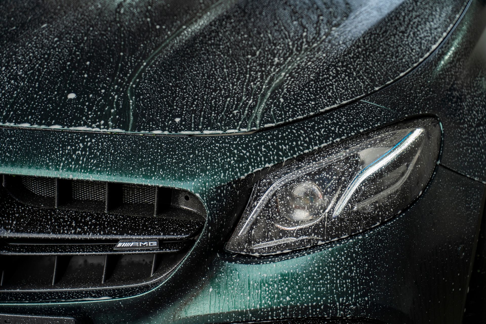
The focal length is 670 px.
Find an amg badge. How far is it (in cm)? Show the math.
Pixel: (136, 244)
Edges: (113, 247), (158, 243)
Span in the image = sqrt((158 - 113)^2 + (247 - 243)^2) = 45 px
Actual span ≈ 9.5 cm
Depth = focal length * actual span / span in the image = 670 * 9.5 / 45 = 141.4 cm
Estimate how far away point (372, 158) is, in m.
1.396
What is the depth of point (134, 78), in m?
1.544
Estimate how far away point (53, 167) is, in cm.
136.6
